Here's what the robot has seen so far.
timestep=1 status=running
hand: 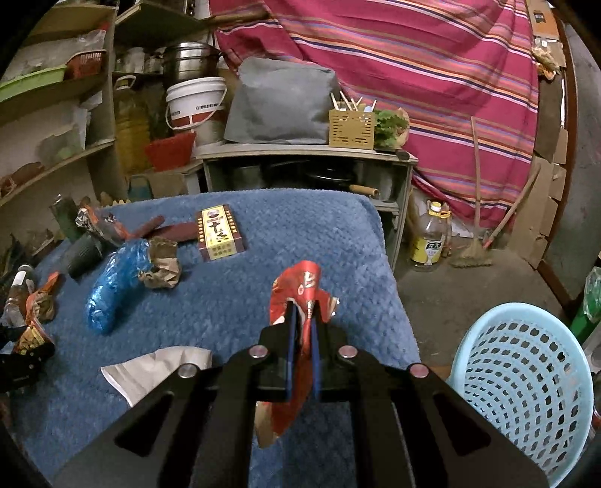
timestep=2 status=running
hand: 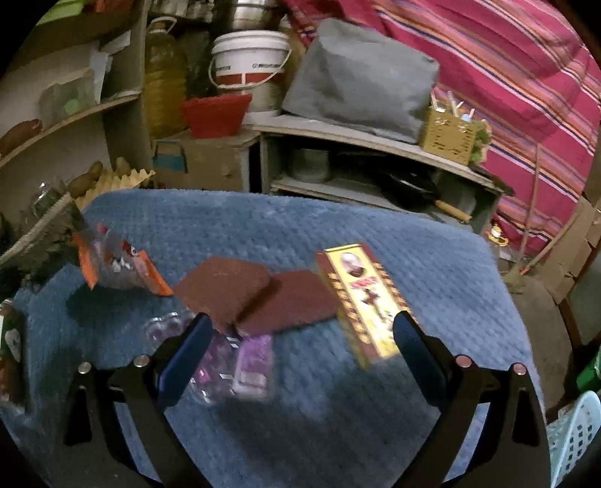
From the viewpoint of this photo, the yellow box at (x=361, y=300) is 18.6 centimetres away.
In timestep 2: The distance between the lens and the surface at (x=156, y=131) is 59.8 centimetres.
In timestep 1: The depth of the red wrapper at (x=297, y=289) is 11.6 centimetres.
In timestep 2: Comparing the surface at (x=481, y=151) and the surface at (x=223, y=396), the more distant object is the surface at (x=481, y=151).
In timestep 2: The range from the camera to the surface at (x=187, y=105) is 52.3 centimetres.
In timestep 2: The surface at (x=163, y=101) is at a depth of 57.8 centimetres.
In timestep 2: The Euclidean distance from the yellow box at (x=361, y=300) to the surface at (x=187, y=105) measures 68.6 centimetres.
